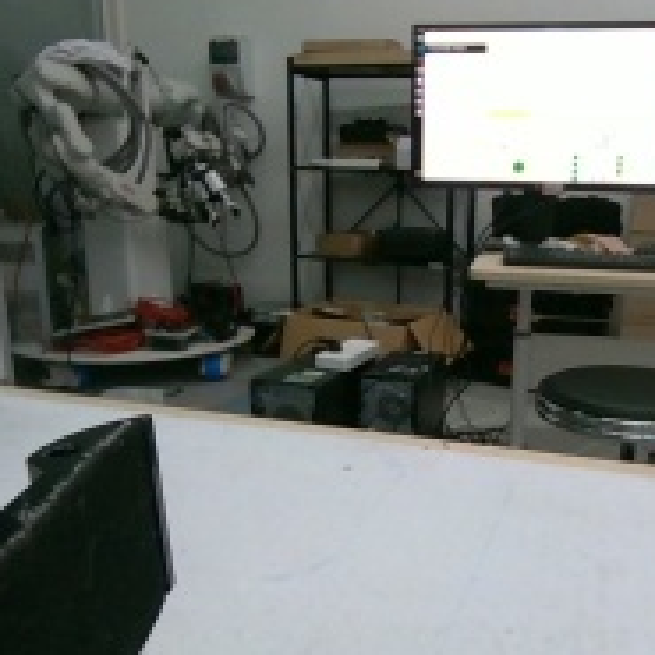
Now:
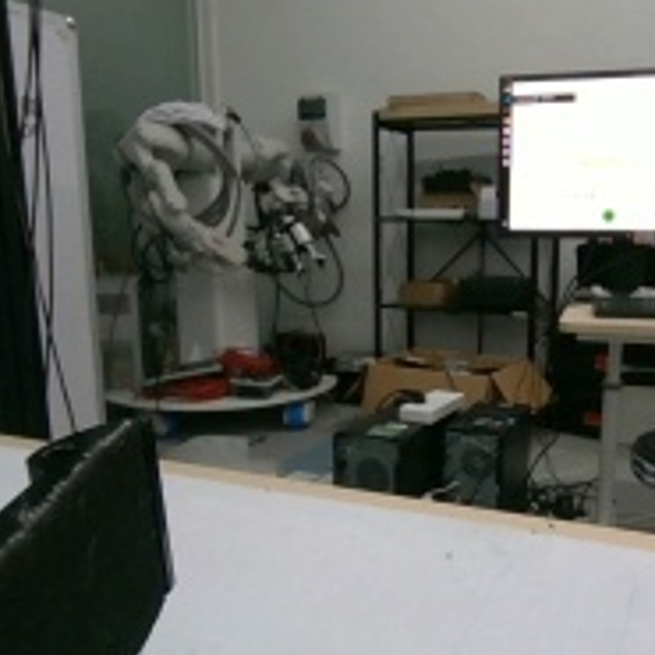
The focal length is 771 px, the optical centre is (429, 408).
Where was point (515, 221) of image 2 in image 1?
[428, 171]
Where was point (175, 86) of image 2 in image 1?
[76, 23]
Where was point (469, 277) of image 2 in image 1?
[386, 228]
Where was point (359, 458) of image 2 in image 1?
[276, 405]
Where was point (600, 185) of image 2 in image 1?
[511, 137]
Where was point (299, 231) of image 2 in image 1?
[212, 179]
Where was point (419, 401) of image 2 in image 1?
[335, 349]
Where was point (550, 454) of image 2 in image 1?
[464, 401]
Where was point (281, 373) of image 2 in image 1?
[197, 324]
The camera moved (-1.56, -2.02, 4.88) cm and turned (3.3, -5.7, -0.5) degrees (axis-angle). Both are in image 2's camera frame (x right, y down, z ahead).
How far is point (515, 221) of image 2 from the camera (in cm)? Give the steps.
Match in image 1: (428, 171)
Lens distortion: small
With the camera's turn undone = (428, 171) rotated by (-3.3, 5.7, 0.5) degrees = (506, 218)
Disparity in x = 506 - 515 = -9 px, too small to triangulate
Depth ≈ 179.7 cm
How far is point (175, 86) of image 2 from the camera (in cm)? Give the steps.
Match in image 1: (76, 23)
Lens distortion: small
With the camera's turn undone = (76, 23) rotated by (-3.3, 5.7, 0.5) degrees = (176, 88)
Disparity in y = 88 - 86 = 2 px, too small to triangulate
Depth ≈ 339.9 cm
